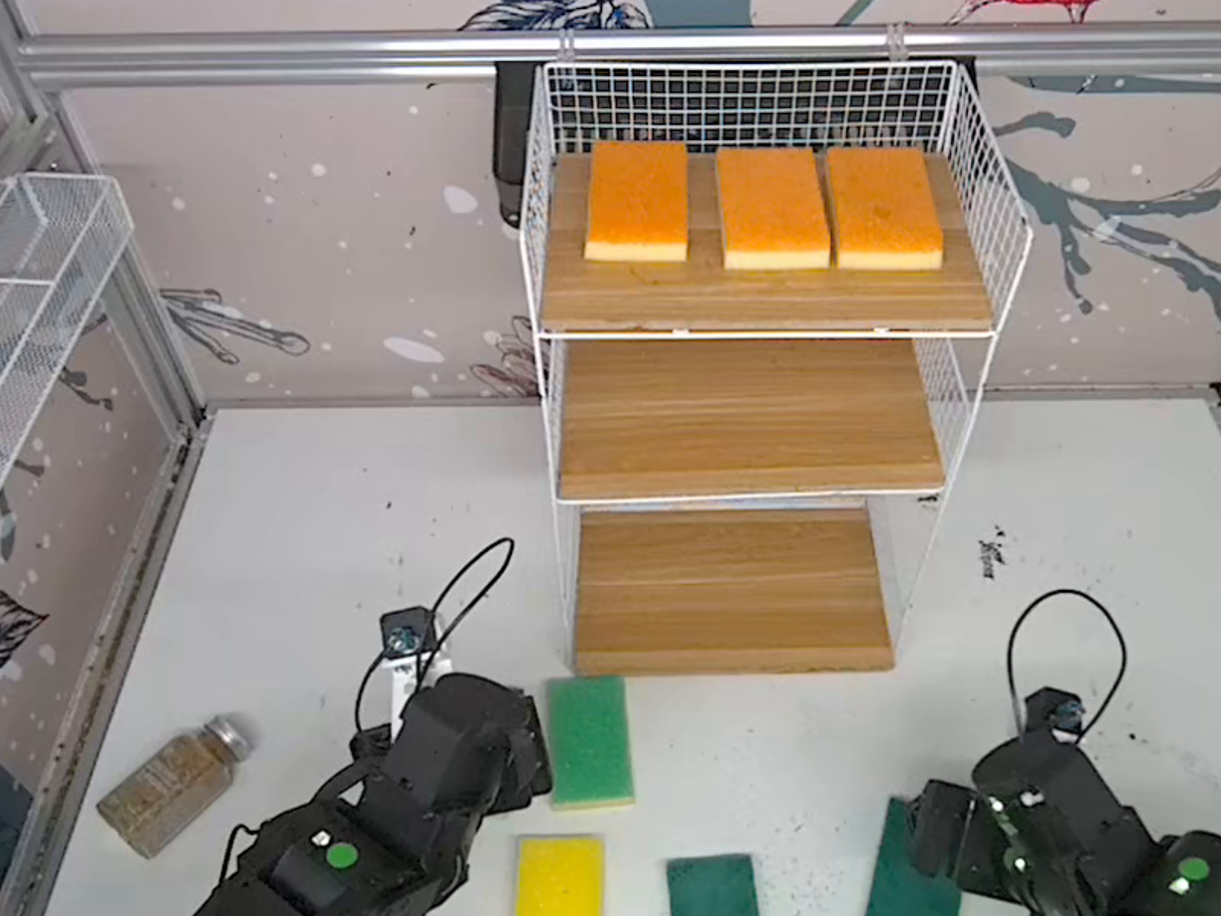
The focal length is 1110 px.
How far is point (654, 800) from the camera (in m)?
0.930
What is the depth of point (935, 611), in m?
1.064
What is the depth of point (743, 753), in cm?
96.0
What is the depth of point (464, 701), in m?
0.621
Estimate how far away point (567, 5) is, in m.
0.948
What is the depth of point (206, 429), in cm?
124.2
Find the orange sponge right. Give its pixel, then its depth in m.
(884, 214), 0.747 m
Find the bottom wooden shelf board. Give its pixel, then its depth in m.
(659, 593), 1.060 m
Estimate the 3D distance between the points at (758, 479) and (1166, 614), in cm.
48.0
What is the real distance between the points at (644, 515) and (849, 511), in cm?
20.8
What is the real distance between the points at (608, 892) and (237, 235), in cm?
72.8
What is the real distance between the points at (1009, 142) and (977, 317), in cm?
41.1
